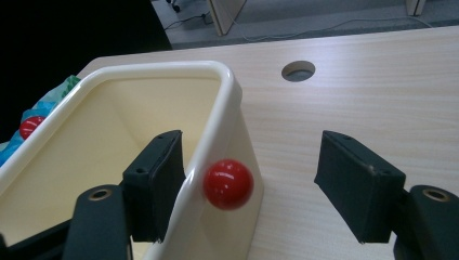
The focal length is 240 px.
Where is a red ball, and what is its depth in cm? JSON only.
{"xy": [228, 178], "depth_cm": 11.1}
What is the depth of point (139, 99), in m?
0.217
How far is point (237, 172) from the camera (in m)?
0.112
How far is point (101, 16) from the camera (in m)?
1.333
